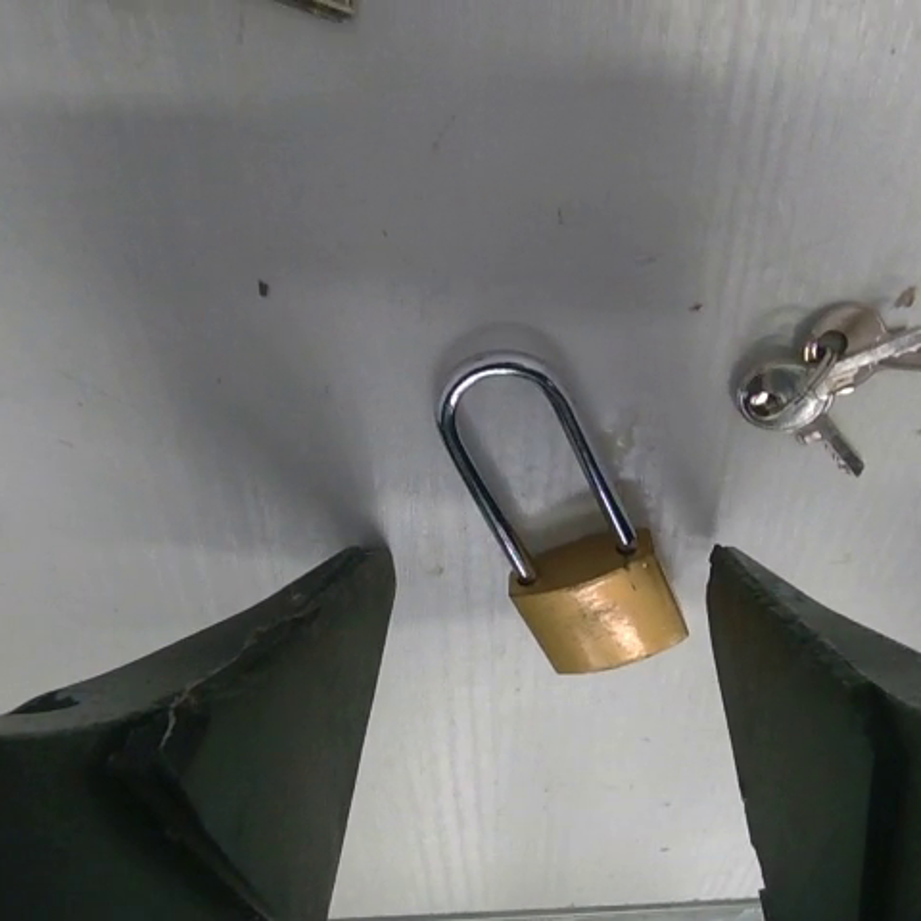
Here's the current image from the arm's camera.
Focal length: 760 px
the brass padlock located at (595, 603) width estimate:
2.4 centimeters.
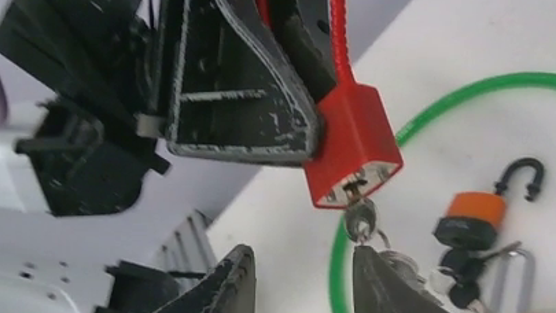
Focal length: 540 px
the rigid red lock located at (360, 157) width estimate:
2.5 centimeters.
